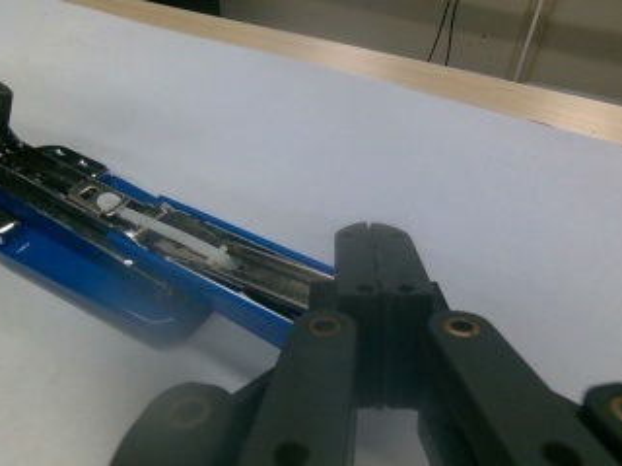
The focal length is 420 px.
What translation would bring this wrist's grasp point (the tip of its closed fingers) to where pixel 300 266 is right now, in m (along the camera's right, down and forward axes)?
(-0.017, 0.004, 0.014)

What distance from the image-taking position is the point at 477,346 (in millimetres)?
60

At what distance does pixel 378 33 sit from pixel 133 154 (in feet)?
4.249

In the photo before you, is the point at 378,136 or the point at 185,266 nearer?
the point at 185,266

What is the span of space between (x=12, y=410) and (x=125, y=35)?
1.048 feet

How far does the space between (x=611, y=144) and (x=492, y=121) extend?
0.066 m

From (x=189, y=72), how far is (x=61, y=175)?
0.552ft

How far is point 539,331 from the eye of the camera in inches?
5.80

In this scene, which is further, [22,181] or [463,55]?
[463,55]

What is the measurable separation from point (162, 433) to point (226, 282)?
80 millimetres

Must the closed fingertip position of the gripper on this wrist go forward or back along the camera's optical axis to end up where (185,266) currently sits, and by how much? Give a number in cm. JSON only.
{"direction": "forward", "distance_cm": 2.1}

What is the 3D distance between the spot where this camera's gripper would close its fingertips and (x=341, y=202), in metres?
0.091

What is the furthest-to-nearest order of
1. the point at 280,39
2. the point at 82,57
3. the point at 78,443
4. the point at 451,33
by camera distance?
the point at 451,33
the point at 280,39
the point at 82,57
the point at 78,443

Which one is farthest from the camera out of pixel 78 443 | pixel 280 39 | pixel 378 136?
pixel 280 39

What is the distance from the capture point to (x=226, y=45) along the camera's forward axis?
34.0cm

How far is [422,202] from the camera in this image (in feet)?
0.651

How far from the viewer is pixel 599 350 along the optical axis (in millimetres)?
141

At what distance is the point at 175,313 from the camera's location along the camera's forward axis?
14.4cm

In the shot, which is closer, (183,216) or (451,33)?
(183,216)

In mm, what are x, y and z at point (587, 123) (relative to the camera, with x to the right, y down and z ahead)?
(198, -79, 290)

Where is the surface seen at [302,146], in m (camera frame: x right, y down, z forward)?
(-0.005, -0.048, 0.235)

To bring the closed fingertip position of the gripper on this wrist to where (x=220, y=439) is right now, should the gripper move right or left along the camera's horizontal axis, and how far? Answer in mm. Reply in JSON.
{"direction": "left", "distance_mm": 25}

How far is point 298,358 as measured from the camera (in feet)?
0.197

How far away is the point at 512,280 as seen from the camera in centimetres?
16.4

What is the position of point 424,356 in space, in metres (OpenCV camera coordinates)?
(0.019, 0.020, 0.069)

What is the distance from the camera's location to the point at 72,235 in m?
0.164

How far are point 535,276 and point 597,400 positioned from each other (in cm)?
12.8
